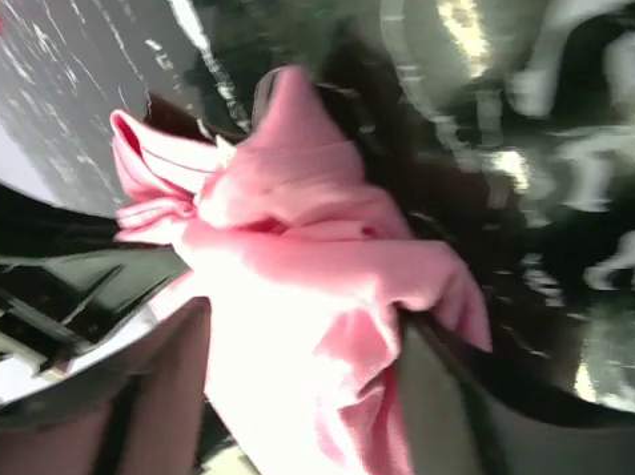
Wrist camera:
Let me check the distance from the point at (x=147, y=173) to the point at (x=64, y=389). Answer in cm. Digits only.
17.1
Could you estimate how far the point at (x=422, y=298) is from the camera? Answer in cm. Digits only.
11.9
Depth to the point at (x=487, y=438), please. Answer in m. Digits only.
0.072
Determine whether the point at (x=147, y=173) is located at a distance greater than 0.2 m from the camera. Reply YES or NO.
YES
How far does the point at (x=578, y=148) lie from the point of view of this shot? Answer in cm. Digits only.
8.6
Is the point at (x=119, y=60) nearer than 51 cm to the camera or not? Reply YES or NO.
YES
